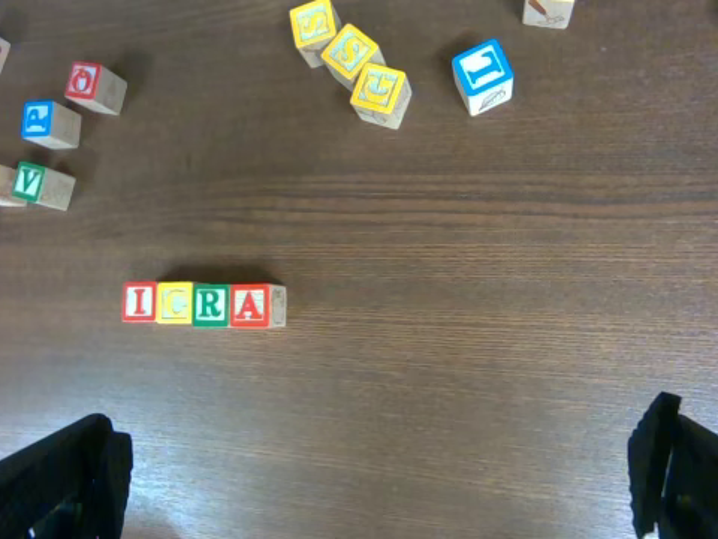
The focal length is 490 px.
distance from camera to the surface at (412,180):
347 mm.
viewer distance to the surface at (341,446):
343 mm.
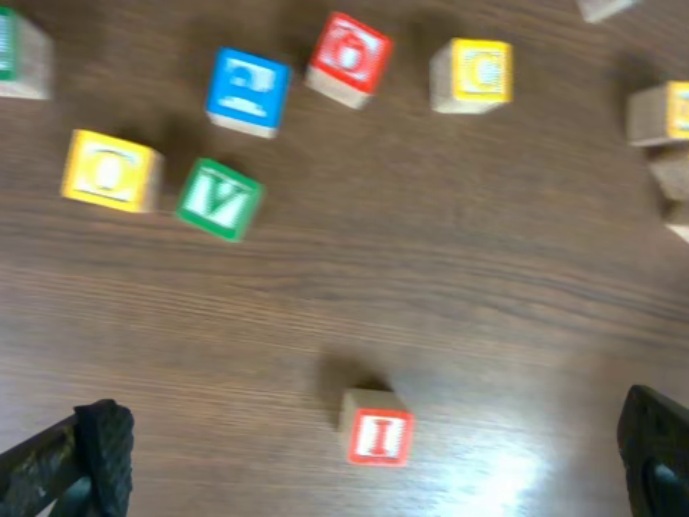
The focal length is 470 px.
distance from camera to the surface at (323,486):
270 mm.
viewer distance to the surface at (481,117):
269 mm.
